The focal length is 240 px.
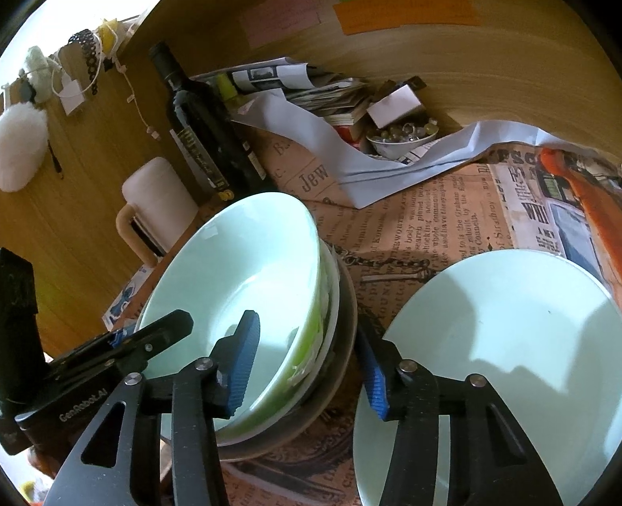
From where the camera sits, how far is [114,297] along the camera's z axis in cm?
28.5

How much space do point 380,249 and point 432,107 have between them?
0.269 meters

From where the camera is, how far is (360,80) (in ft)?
1.028

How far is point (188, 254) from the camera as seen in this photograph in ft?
0.551

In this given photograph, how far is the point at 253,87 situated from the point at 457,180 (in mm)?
292

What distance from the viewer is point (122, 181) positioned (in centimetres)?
27.1

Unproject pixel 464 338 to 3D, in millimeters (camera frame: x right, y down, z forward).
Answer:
(92, 50, 118)

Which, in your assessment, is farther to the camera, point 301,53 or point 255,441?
point 301,53

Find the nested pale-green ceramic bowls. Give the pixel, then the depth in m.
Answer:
(239, 281), 0.176 m

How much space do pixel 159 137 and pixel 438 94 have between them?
0.435 meters

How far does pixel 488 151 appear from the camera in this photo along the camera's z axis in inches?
10.08

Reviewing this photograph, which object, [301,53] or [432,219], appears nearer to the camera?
[432,219]

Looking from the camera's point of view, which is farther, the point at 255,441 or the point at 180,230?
the point at 180,230

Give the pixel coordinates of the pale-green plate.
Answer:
(507,353)

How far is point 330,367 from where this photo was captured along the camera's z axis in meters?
0.092

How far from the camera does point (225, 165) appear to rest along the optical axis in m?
0.272

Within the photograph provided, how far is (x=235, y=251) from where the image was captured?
0.172m

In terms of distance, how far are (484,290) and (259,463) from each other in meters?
0.178

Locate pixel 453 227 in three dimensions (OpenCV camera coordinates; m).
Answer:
(0.134, -0.025, 0.199)
